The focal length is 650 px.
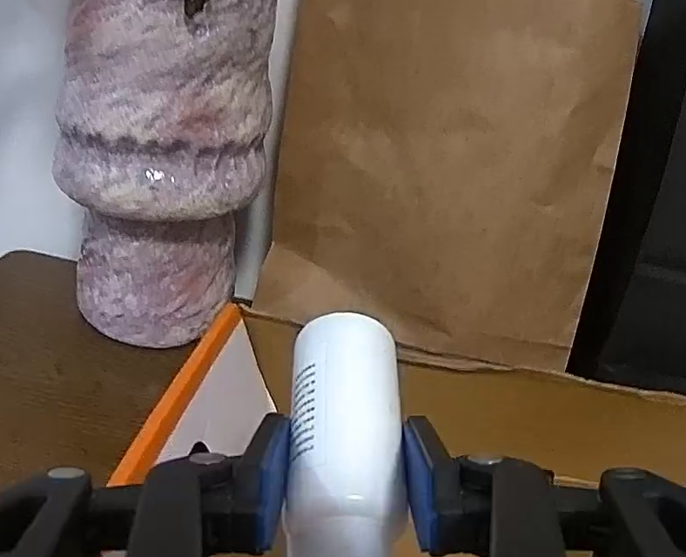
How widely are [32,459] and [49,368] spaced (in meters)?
0.08

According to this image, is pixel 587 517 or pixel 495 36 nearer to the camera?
pixel 587 517

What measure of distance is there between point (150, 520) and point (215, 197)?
0.29 metres

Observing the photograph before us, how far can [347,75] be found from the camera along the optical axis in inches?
14.68

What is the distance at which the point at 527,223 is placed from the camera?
363mm

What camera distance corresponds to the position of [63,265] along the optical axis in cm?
47.3

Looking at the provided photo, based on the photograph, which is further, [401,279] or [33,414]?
[401,279]

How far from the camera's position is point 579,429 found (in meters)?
0.33

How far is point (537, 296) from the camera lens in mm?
375

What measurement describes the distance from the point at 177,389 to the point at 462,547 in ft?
0.59

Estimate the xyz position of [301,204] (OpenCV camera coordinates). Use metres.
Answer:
(-0.026, -0.047, 0.406)

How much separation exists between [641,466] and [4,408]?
1.180 feet

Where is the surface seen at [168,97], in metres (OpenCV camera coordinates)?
(-0.089, -0.092, 0.316)

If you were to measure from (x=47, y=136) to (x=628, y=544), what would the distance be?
501 millimetres

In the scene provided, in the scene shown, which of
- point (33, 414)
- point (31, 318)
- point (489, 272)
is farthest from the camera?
point (31, 318)

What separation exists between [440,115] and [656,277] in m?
0.15

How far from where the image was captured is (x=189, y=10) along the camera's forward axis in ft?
0.97

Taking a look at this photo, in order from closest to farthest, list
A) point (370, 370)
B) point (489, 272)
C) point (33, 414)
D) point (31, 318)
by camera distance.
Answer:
point (370, 370) < point (33, 414) < point (489, 272) < point (31, 318)

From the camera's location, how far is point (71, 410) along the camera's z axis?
33.4 centimetres

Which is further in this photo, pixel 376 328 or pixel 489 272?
pixel 489 272

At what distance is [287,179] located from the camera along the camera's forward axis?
0.41 metres

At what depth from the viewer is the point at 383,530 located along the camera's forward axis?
127mm

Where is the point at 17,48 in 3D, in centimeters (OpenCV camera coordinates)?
(-25.5, -18.0, 44.2)
